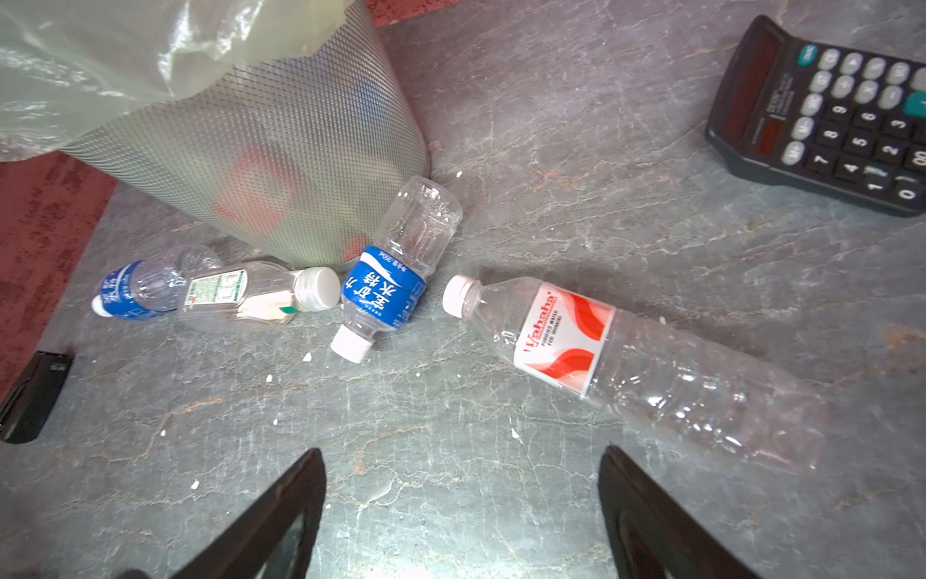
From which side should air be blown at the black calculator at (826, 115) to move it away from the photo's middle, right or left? Left.
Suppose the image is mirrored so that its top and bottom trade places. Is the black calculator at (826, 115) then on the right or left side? Right.
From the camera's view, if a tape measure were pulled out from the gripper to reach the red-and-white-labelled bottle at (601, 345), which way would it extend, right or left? Right.
